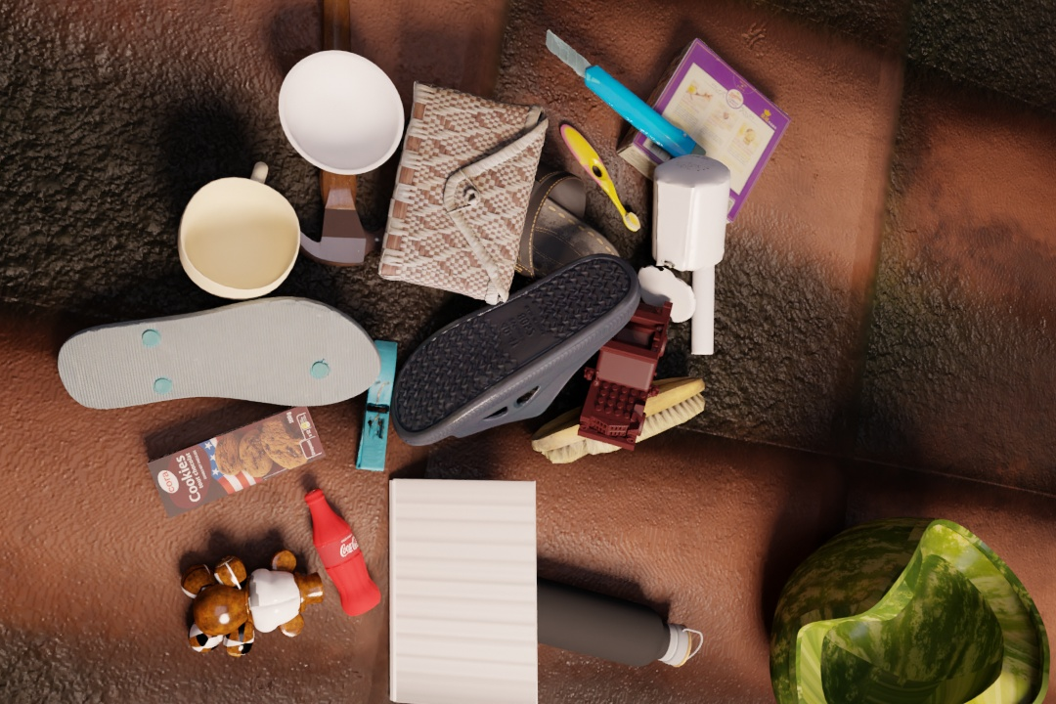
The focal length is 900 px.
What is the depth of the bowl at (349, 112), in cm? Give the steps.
Edge pixels: (278, 112), (404, 112)
Physical size parallel to the image plane ≈ 11.3 cm
Size in pixels = 404 − 278 = 126 px
Depth = focal length × physical size / size in pixels = 900 × 11.3 / 126 = 80.7 cm
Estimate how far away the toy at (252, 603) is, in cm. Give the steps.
Edge pixels: (182, 591), (323, 591)
Physical size parallel to the image plane ≈ 12.4 cm
Size in pixels = 323 − 182 = 141 px
Depth = focal length × physical size / size in pixels = 900 × 12.4 / 141 = 79.1 cm
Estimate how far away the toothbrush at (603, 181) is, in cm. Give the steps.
Edge pixels: (562, 124), (640, 229)
Physical size parallel to the image plane ≈ 13.7 cm
Size in pixels = √((640 − 562)² + (229 − 124)²) = 131 px
Depth = focal length × physical size / size in pixels = 900 × 13.7 / 131 = 94.1 cm
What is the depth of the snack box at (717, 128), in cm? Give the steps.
Edge pixels: (718, 55), (642, 175)
Physical size parallel to the image plane ≈ 15.3 cm
Size in pixels = √((718 − 642)² + (175 − 55)²) = 142 px
Depth = focal length × physical size / size in pixels = 900 × 15.3 / 142 = 97.0 cm
